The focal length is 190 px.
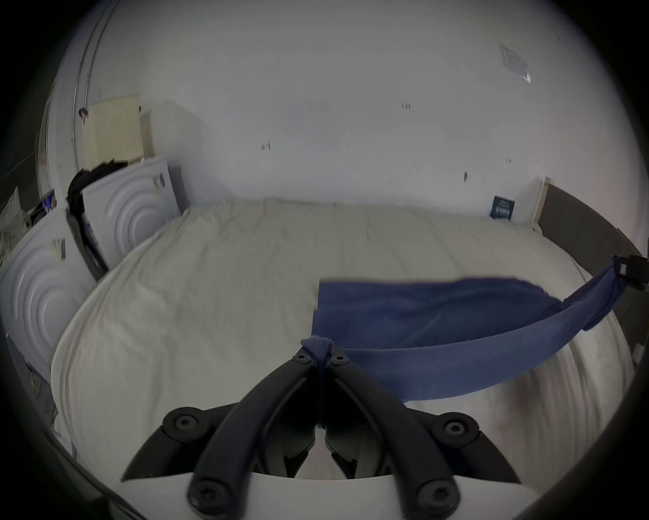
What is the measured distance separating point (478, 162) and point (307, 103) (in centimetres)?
85.8

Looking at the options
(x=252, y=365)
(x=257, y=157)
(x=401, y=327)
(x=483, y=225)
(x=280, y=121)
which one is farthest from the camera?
(x=257, y=157)

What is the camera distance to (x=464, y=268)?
410 mm

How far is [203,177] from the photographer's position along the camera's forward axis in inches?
36.47

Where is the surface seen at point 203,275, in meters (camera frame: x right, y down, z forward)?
(-0.287, 0.034, 0.396)

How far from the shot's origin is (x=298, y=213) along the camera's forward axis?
2.279ft

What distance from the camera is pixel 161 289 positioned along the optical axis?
1.145 feet

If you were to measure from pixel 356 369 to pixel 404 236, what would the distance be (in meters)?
0.532

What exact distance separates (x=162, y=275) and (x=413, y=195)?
40.72 inches

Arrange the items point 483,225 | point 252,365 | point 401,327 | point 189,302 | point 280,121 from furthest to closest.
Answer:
point 280,121 > point 483,225 > point 189,302 > point 401,327 > point 252,365

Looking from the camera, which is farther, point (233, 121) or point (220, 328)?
point (233, 121)

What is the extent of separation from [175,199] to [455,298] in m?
1.346

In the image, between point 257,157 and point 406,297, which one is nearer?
point 406,297

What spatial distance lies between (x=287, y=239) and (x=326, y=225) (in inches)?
5.61

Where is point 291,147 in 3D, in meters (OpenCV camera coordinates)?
(-0.156, -0.530, 0.794)

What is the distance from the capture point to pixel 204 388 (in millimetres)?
199

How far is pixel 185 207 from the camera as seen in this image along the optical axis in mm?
1055

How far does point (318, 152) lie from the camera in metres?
0.794

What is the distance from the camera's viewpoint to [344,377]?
73 millimetres

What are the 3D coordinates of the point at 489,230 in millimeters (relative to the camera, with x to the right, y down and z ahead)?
(694, -129, 610)

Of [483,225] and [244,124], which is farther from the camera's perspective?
[244,124]

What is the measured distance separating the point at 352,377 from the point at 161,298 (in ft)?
1.512

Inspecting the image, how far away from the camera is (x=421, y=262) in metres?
0.436
